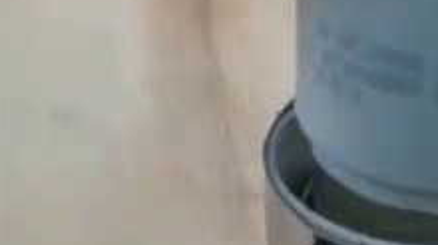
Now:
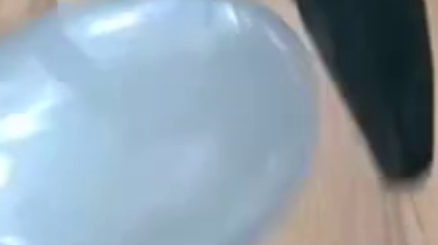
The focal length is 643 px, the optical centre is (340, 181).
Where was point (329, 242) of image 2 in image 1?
[152, 161]
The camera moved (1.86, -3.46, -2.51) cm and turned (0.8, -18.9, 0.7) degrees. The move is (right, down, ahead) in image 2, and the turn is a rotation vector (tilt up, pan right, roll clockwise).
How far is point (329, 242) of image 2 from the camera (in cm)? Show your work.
Match in image 1: (152, 161)
Lens distortion: small
Corrected for the turn = (152, 161) rotated by (-0.8, 18.9, -0.7) degrees = (369, 172)
Shift in y = 172 - 242 = -70 px
Pixels from centre = 172 - 181 = -9 px
Depth = (focal length × move down - pixels from centre × move ahead) / shift = (643 × (-3.46) - (-9) × (-2.51)) / (-70) = (-2224.78 - 22.59) / (-70) = -2247.37 / (-70) = 32.1 cm
